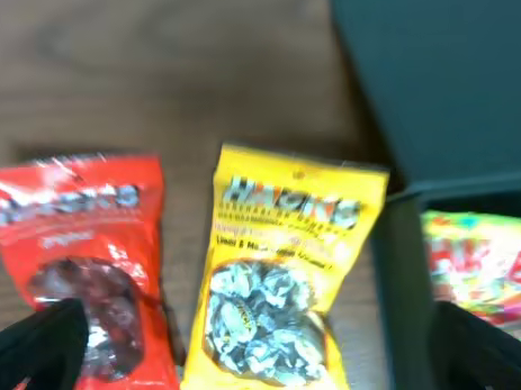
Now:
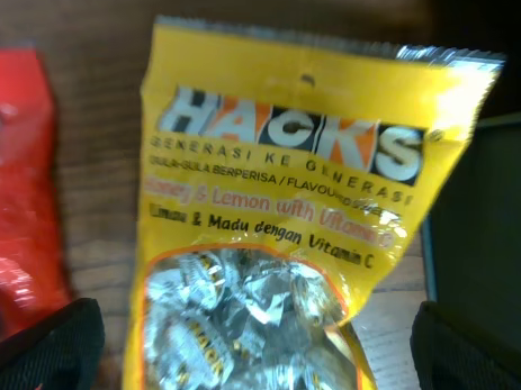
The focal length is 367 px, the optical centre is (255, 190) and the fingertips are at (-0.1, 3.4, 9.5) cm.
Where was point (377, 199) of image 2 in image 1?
[334, 236]
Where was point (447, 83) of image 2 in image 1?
[366, 179]
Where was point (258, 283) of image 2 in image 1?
[272, 282]
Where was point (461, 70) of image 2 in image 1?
[372, 172]
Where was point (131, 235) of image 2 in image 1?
[198, 259]
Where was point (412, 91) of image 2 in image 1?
[351, 183]
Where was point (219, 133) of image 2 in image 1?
[254, 201]
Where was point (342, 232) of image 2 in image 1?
[315, 252]
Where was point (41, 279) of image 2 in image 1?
[151, 279]
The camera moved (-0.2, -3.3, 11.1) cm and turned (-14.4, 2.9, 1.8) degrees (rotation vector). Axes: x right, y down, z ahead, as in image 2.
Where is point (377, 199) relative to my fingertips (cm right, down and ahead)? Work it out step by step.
Match in image 1: (334, 236)
Lens distortion: small
Corrected for the turn = (334, 236) rotated by (14.4, -2.9, -1.8) degrees = (315, 141)
Parallax in x = 315 - 377 = -62 px
Pixels from centre = 315 - 255 = 60 px
Depth = (focal length × move right - pixels from centre × move ahead) / parallax = (367 × (-0.2) - 60 × 11.1) / (-62) = (-73.4 - 666) / (-62) = -739.4 / (-62) = 11.9 cm
Right of the camera = (x - centre x) × depth / focal length = (377 - 255) × 11.9 / 367 = 4.0 cm
Down from the camera = (y - centre y) × depth / focal length = (199 - 190) × 11.9 / 367 = 0.3 cm
Offset = (right, down, depth) - fingertips = (4.0, 0.3, 11.9) - (-0.1, 3.4, 9.5) = (4.1, -3.1, 2.4) cm
Would the fingertips close on that exact spot? no
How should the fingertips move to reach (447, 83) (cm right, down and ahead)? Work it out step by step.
Match in image 1: (366, 179)
Lens distortion: small
Corrected for the turn = (366, 179) rotated by (14.4, -2.9, -1.8) degrees = (348, 81)
Parallax in x = 348 - 447 = -99 px
Pixels from centre = 348 - 255 = 93 px
Depth = (focal length × move right - pixels from centre × move ahead) / parallax = (367 × (-0.2) - 93 × 11.1) / (-99) = (-73.4 - 1032.3) / (-99) = -1105.7 / (-99) = 11.2 cm
Right of the camera = (x - centre x) × depth / focal length = (447 - 255) × 11.2 / 367 = 5.9 cm
Down from the camera = (y - centre y) × depth / focal length = (83 - 190) × 11.2 / 367 = -3.3 cm
Offset = (right, down, depth) - fingertips = (5.9, -3.3, 11.2) - (-0.1, 3.4, 9.5) = (6.0, -6.7, 1.7) cm
Would the fingertips close on that exact spot? no
